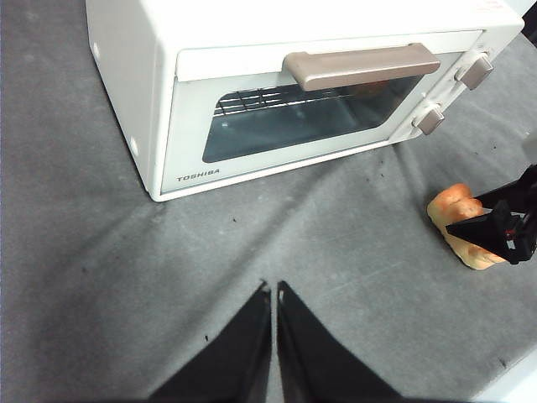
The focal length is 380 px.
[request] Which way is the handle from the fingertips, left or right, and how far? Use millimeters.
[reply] Right 61 mm.
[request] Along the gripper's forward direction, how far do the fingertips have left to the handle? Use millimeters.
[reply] 171 mm.
